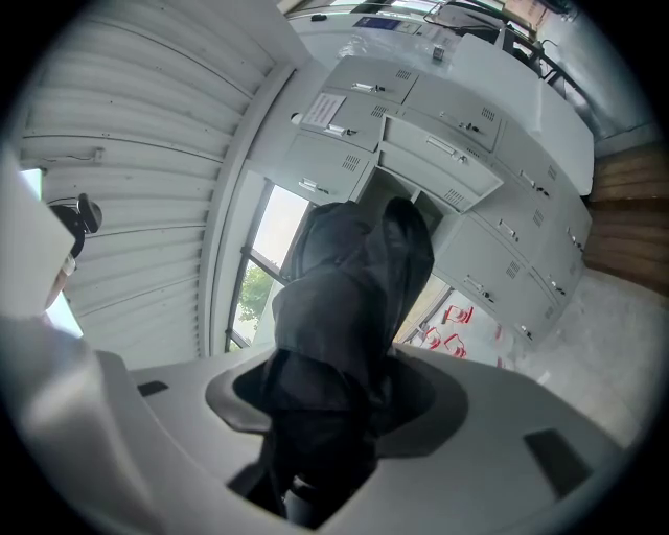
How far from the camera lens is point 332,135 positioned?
0.61m

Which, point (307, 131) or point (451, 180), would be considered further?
point (307, 131)

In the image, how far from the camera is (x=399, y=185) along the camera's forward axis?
2.410 feet

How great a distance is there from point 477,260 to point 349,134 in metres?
0.78

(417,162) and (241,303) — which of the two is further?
(241,303)

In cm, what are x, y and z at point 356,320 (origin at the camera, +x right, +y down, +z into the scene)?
(1.3, 3.1, 8.4)

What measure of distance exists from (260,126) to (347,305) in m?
1.90

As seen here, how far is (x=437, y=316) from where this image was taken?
122.2 cm

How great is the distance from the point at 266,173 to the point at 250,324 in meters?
2.18

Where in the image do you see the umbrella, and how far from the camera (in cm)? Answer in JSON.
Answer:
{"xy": [350, 304], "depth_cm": 8.6}

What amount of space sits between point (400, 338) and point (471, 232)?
135.3cm

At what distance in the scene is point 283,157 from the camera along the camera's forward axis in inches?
28.29

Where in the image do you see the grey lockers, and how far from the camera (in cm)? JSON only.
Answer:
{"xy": [460, 157], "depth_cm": 33.7}

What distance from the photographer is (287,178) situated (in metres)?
0.74

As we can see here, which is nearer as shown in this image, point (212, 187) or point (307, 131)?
point (307, 131)

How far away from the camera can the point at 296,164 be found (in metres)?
0.71

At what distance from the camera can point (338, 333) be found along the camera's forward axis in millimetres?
80

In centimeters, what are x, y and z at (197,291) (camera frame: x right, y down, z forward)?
(-192.3, 37.7, 179.9)

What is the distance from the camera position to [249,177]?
135.4 cm
